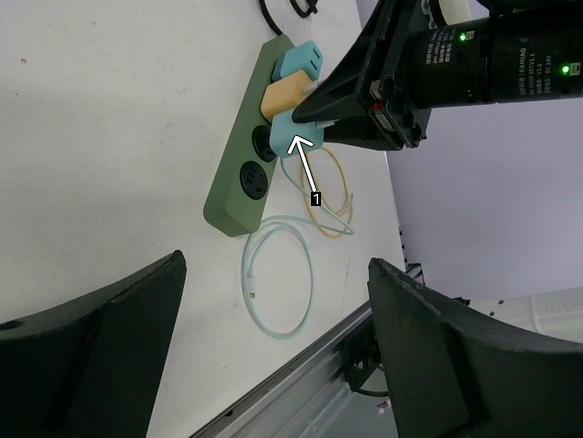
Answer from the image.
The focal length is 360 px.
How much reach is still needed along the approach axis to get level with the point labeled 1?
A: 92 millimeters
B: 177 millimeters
B: 177 millimeters
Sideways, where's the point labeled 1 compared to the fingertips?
9 millimeters to the right
